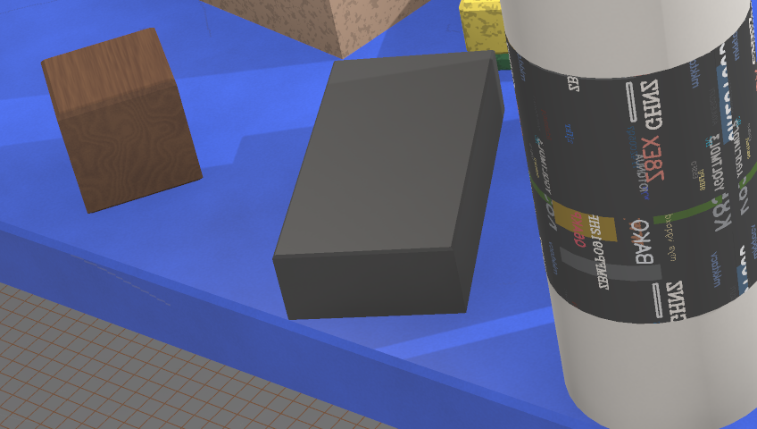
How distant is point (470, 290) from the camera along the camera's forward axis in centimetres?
61.9

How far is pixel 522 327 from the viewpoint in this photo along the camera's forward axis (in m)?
0.601

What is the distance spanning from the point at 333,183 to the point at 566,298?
0.114 metres

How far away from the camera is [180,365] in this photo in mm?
2016

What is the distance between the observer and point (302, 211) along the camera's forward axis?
62.3cm

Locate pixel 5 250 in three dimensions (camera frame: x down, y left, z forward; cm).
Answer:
(1.2, 12.5, 69.9)

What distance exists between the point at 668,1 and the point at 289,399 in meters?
1.495

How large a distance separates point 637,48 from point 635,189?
0.040 m

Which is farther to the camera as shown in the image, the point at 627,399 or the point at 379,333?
the point at 379,333

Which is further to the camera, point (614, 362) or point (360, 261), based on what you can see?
point (360, 261)

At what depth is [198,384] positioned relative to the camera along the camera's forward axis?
1988mm

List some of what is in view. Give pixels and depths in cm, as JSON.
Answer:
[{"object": "box", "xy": [393, 189], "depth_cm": 62.4}]

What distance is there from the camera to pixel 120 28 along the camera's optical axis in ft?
2.566

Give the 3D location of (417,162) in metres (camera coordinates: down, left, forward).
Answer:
(-0.016, -0.012, 0.633)

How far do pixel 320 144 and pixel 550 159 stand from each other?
5.89 inches

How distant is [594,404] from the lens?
55.9 cm

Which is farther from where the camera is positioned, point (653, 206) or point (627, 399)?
point (627, 399)

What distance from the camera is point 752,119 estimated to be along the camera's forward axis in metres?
0.512
